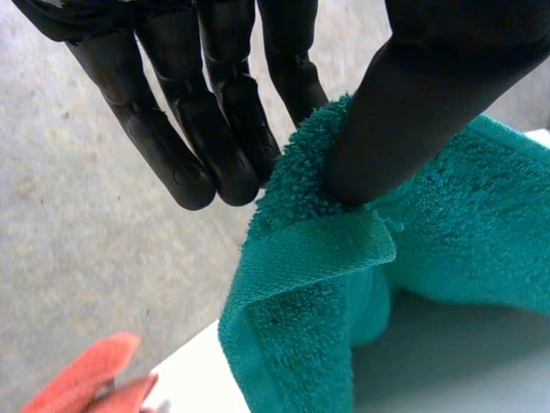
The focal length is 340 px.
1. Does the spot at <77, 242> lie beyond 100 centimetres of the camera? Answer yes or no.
no
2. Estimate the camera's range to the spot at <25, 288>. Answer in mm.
571 millimetres
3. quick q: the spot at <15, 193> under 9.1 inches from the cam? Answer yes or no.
no
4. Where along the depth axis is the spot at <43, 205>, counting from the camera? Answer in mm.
585 millimetres
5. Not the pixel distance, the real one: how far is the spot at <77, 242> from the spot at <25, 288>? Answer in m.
0.109 metres
